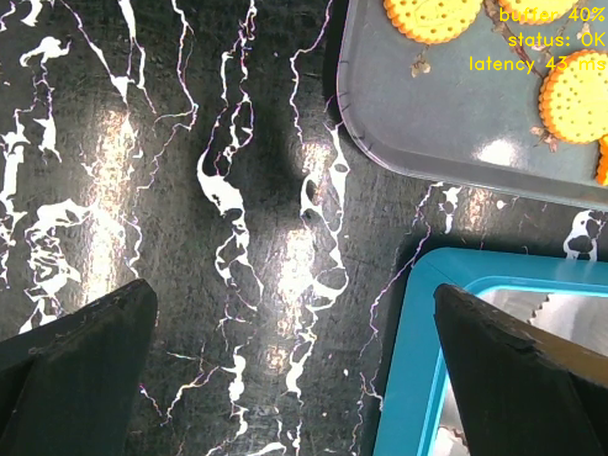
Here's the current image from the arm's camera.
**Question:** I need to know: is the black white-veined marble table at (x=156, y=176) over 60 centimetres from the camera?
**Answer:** No

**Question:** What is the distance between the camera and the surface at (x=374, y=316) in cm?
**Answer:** The camera's distance to the surface at (x=374, y=316) comes out to 27.9 centimetres.

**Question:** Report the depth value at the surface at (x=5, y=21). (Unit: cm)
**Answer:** From the look of it, the surface at (x=5, y=21) is 21.4 centimetres from the camera.

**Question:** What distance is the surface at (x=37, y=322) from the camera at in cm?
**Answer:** The estimated depth of the surface at (x=37, y=322) from the camera is 24.9 centimetres.

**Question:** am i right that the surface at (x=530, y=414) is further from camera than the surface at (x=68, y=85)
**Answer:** No

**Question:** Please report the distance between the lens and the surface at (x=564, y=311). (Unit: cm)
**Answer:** The camera is separated from the surface at (x=564, y=311) by 28.2 centimetres.

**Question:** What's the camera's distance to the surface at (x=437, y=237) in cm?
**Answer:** Along the camera's viewing axis, the surface at (x=437, y=237) is 27.3 centimetres out.

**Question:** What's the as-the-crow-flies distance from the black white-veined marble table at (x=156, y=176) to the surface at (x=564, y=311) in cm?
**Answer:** Measured point to point, the black white-veined marble table at (x=156, y=176) and the surface at (x=564, y=311) are 24.4 centimetres apart.

